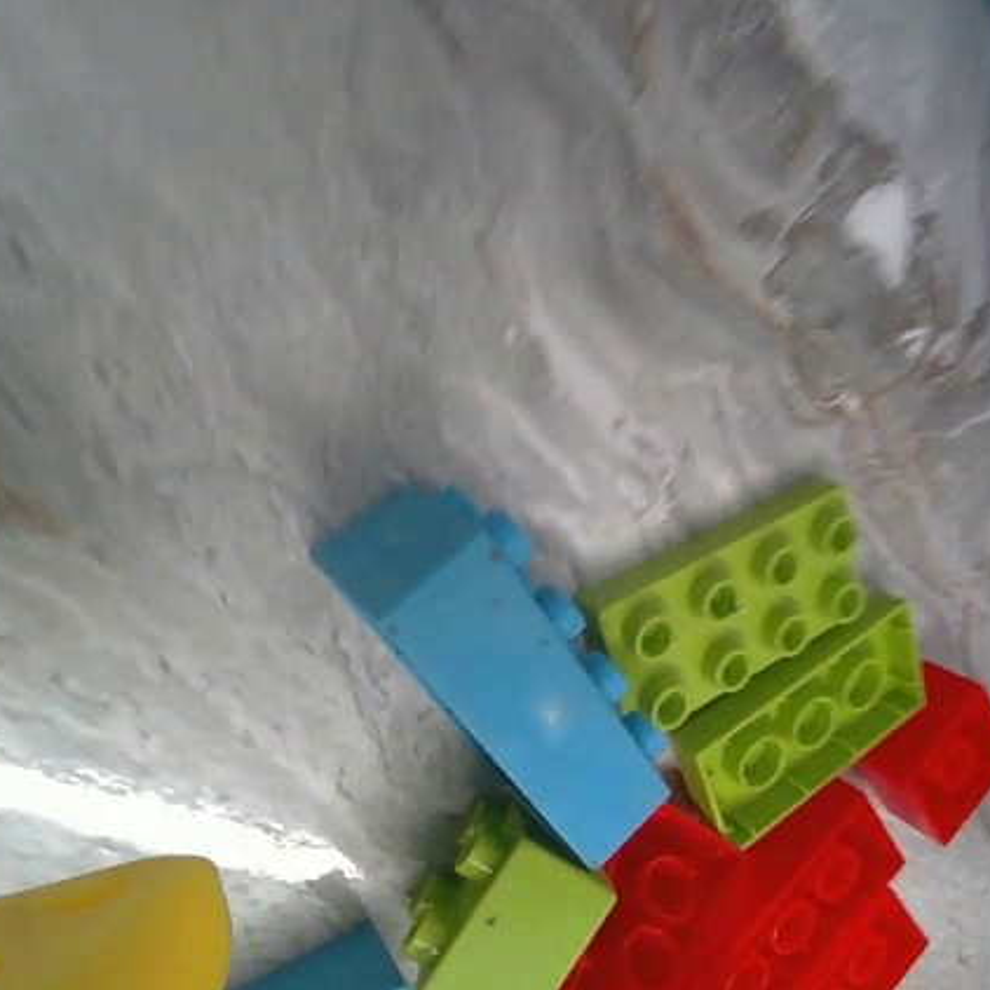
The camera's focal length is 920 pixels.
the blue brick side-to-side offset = Left by 0.7 inches
